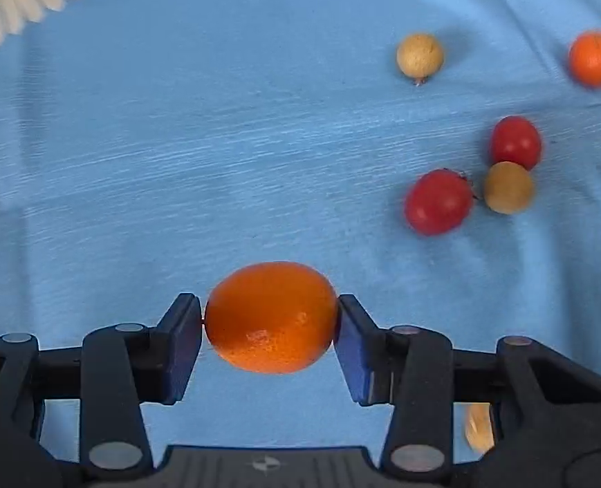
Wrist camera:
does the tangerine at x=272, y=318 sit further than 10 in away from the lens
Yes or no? No
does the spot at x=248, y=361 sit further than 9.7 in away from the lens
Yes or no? No
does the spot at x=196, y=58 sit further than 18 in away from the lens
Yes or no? No
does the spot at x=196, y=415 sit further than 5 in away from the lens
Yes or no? Yes
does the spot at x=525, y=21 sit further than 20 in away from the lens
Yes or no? No
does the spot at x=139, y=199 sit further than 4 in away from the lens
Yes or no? Yes
